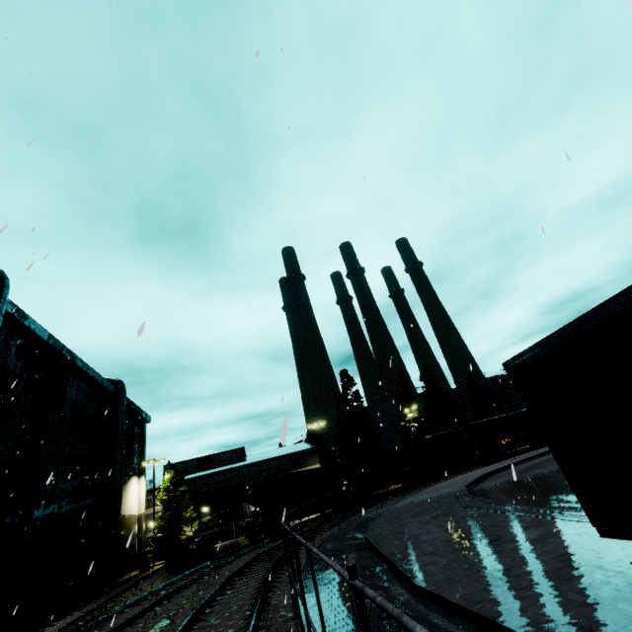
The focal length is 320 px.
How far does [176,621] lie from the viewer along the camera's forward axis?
10281 millimetres

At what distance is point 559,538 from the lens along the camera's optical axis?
7.87m

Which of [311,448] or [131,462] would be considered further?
[311,448]

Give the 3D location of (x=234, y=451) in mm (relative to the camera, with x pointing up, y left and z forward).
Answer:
(-19376, 11626, 45094)

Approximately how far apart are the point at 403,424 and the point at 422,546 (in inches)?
1619

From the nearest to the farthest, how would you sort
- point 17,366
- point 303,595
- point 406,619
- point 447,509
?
point 406,619 < point 303,595 < point 447,509 < point 17,366

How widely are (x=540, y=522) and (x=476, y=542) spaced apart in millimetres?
2087

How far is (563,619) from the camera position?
4.66 metres

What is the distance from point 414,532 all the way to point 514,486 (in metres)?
10.4

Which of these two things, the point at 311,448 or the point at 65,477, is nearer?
the point at 65,477

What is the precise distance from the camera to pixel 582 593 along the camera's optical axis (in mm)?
5184

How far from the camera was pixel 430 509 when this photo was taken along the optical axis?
1789cm

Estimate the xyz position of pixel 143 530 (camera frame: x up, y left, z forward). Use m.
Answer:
(-23.22, 18.63, 34.16)

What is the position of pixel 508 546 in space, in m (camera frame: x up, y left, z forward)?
(-6.08, -5.06, 8.33)

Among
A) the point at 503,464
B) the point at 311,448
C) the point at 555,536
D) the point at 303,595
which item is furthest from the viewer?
the point at 311,448

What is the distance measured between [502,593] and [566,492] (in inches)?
444

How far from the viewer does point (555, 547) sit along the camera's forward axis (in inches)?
291

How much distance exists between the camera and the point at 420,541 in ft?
37.3

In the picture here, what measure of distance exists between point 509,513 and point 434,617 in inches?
281

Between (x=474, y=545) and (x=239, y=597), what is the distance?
7946mm

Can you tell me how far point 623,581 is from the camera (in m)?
5.21

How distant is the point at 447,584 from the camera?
23.1 feet

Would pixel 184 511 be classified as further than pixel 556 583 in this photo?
Yes
